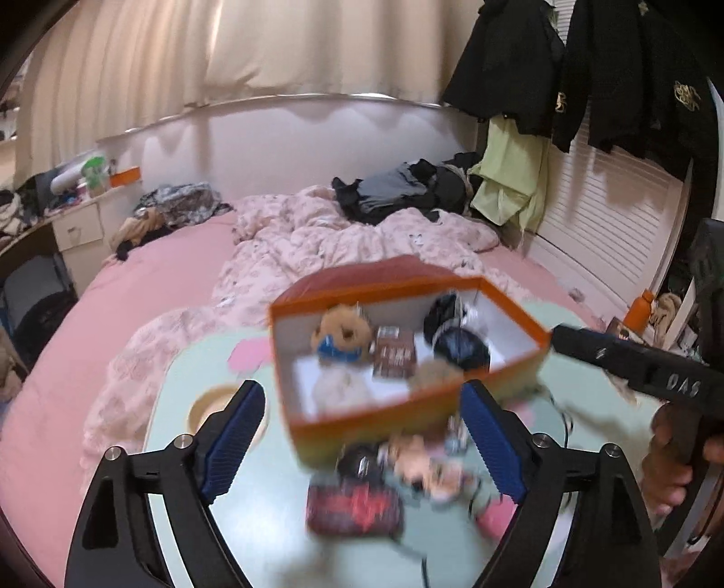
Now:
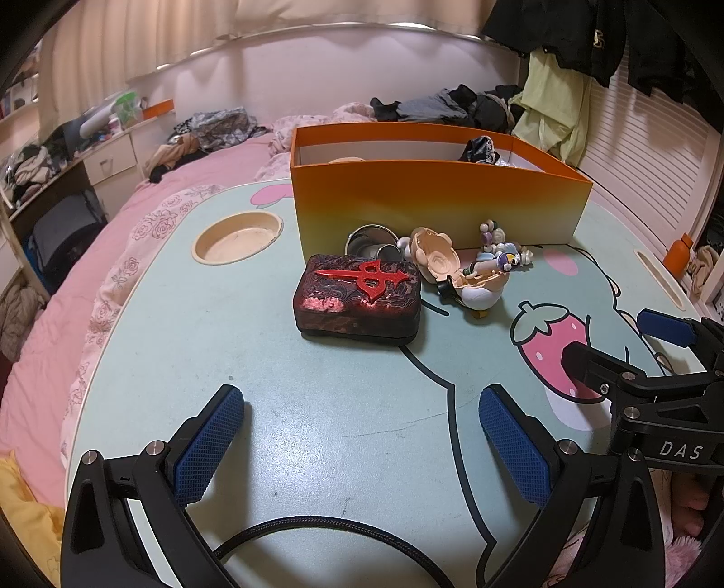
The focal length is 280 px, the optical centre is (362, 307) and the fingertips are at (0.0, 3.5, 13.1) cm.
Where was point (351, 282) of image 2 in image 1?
[346, 509]
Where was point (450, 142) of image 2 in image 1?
[417, 298]
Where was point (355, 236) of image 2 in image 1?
[342, 456]
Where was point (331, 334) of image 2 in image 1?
[332, 533]
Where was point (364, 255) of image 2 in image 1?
[350, 469]
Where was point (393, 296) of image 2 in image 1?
[380, 520]
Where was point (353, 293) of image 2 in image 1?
[350, 520]
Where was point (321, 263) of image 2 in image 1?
[321, 493]
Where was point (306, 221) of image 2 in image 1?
[299, 449]
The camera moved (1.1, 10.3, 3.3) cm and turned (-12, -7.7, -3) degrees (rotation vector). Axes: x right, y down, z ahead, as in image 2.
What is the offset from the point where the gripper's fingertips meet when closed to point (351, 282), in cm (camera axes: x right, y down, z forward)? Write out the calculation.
In image 1: (346, 509)
Lens distortion: too large to triangulate
Depth by eye ≈ 12.4 cm
Right of the camera = (x − centre x) × depth ÷ focal length = (351 − 362) × 12.4 ÷ 280 = -0.5 cm
Down from the camera = (y − centre y) × depth ÷ focal length = (282 − 307) × 12.4 ÷ 280 = -1.1 cm
Offset = (right, down, depth) − fingertips = (-0.5, -1.1, 12.4) − (0.0, 3.5, 13.1) = (-0.5, -4.6, -0.7) cm
Is that point where the fingertips would close? no
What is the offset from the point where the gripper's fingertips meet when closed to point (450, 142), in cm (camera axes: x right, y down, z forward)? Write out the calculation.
In image 1: (417, 298)
Lens distortion: too large to triangulate
Depth by eye ≈ 24.0 cm
Right of the camera ≈ 9.0 cm
Down from the camera ≈ -16.9 cm
Offset = (right, down, depth) − fingertips = (9.0, -16.9, 24.0) − (0.0, 3.5, 13.1) = (9.0, -20.4, 10.9) cm
Is that point where the fingertips would close? no
